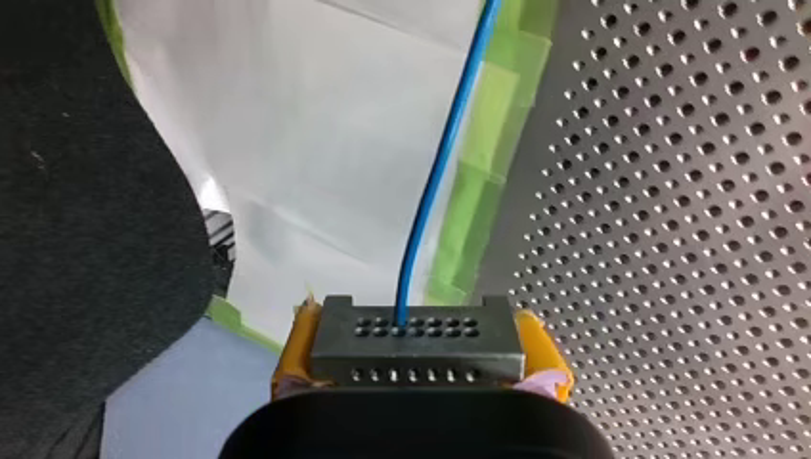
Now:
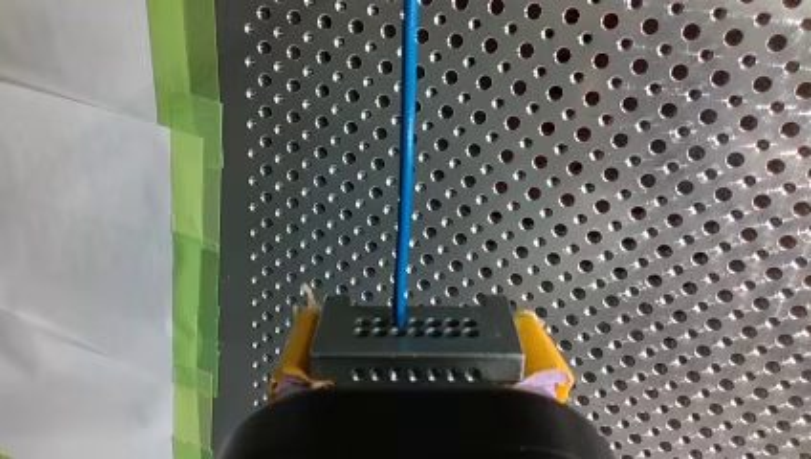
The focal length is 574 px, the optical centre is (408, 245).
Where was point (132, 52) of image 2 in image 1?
out of view
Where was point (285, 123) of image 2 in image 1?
[620, 67]
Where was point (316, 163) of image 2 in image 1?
[644, 111]
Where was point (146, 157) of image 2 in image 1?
[449, 87]
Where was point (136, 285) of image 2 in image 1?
[406, 204]
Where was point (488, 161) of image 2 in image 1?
out of view
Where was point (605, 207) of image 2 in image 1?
out of view
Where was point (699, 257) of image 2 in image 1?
out of view
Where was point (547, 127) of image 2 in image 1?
out of view
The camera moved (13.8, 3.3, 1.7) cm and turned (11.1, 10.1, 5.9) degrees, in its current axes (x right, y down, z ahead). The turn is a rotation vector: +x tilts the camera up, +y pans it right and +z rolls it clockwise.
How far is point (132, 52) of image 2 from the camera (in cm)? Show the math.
Match in image 1: out of view, so can't triangulate
Depth by eye ≈ 39.1 cm
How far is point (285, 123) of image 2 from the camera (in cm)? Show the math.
Match in image 1: (620, 67)
Lens distortion: small
Corrected for the turn = (620, 67) rotated by (-11.1, -10.1, -5.9) degrees = (493, 175)
Parallax in x = 493 - 285 = 208 px
Pixels from centre = 493 - 408 = 85 px
Depth = (focal length · move right - pixels from centre · move ahead) / parallax = (574 · 13.8 - 85 · 1.7) / 208 = (7921.2 - 144.5) / 208 = 7776.7 / 208 = 37.4 cm
